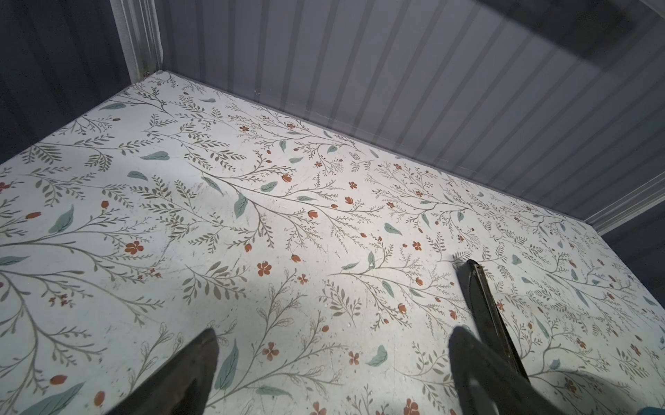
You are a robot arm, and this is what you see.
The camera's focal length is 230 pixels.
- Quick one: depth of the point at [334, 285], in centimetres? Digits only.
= 28.1
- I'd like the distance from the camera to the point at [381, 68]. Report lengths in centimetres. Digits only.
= 46.4
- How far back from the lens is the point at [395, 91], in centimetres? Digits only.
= 49.1
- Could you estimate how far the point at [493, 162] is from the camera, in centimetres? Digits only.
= 58.9
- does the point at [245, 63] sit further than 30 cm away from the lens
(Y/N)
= Y.
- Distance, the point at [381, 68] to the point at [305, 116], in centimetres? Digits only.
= 18.7
